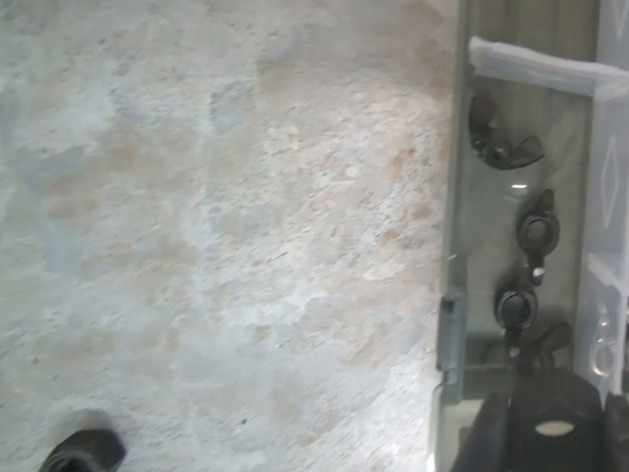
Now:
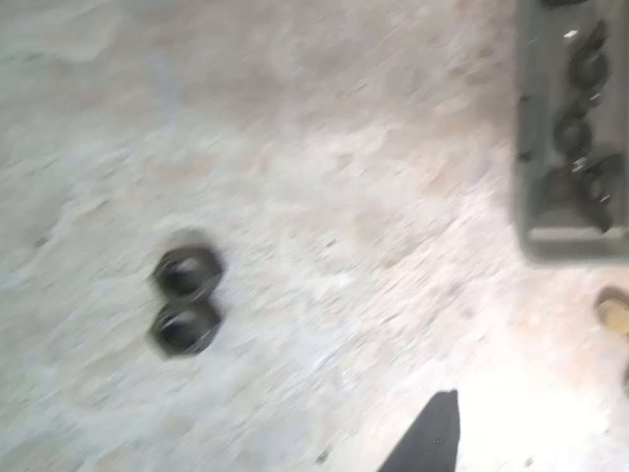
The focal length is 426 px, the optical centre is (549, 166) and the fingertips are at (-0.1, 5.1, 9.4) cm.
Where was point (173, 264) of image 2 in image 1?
[61, 462]
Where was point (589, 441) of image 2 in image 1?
out of view
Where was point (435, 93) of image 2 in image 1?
[365, 258]
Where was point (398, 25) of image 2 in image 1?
[326, 186]
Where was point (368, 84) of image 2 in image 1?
[290, 250]
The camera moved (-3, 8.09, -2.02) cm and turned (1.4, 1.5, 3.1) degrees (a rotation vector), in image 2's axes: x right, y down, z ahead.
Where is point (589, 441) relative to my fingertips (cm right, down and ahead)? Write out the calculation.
Match in image 1: out of view, so can't triangulate
Depth ≈ 22.8 cm
Right of the camera ≈ 2.2 cm
Down from the camera ≈ 13.7 cm
From the fingertips = (right, down, depth) - fingertips = (2.2, 13.7, 22.8) - (-0.1, 5.1, 9.4) = (2.3, 8.6, 13.4) cm
Is that point where the fingertips would close? no
